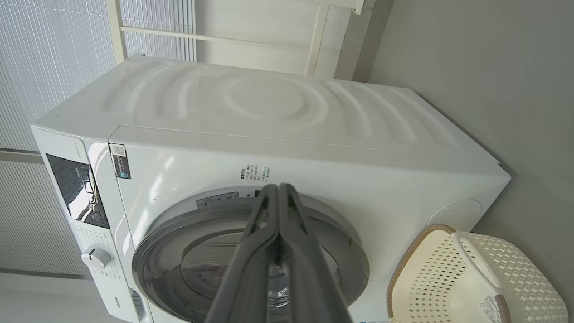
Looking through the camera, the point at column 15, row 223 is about 61.1 in away.
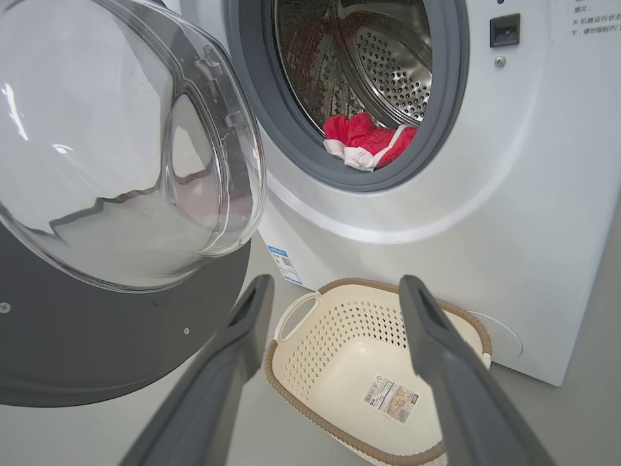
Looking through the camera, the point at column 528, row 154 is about 10.4 in away.
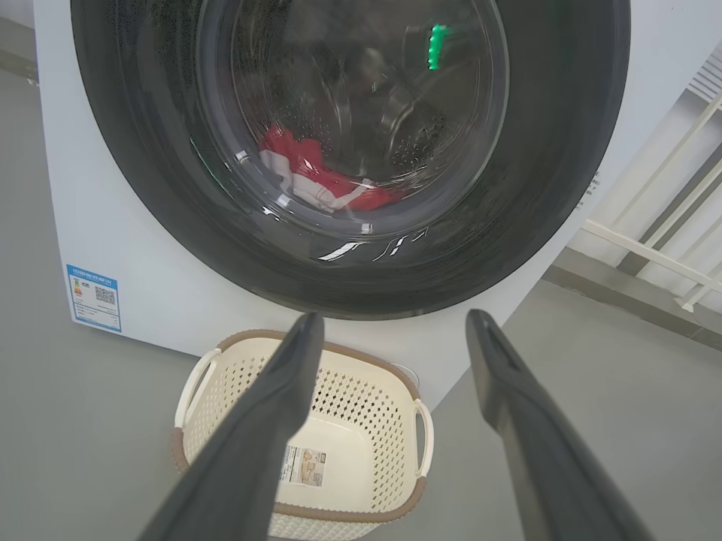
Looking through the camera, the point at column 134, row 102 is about 13.8 in away.
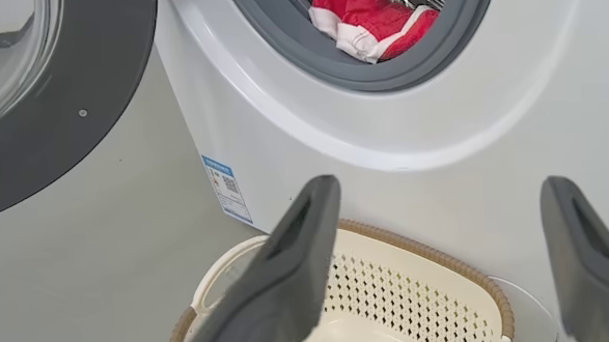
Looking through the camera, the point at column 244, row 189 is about 29.3 in away.
